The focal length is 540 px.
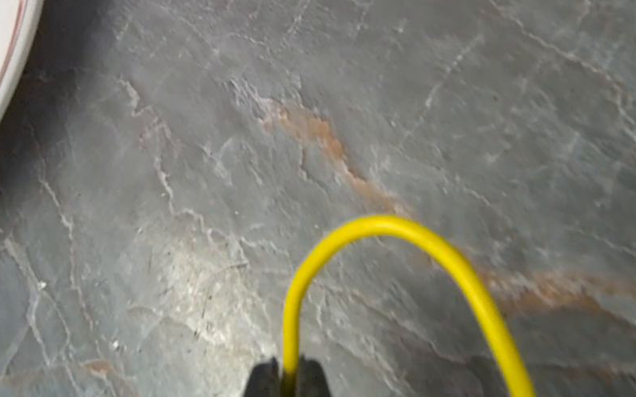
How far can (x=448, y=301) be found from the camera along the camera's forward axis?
0.13 meters

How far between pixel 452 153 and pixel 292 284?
0.160 ft

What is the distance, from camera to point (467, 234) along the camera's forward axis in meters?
0.13

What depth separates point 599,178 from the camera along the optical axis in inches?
4.82

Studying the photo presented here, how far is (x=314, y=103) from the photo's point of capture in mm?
147

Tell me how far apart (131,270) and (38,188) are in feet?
0.16

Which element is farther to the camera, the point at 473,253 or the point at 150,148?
the point at 150,148

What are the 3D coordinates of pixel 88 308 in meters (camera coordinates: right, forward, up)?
(-0.069, 0.165, -0.029)

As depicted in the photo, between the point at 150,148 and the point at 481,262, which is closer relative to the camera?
the point at 481,262

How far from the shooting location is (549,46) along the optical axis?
128 millimetres

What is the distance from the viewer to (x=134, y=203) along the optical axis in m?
0.16

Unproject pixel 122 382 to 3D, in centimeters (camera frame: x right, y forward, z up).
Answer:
(-5.5, 15.8, -4.6)

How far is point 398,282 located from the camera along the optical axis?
5.31 inches

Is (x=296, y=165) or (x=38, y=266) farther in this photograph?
(x=38, y=266)

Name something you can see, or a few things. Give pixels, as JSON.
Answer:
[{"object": "yellow cable", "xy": [493, 320]}]

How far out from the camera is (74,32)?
18.3cm

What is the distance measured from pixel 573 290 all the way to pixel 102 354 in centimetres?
12.3
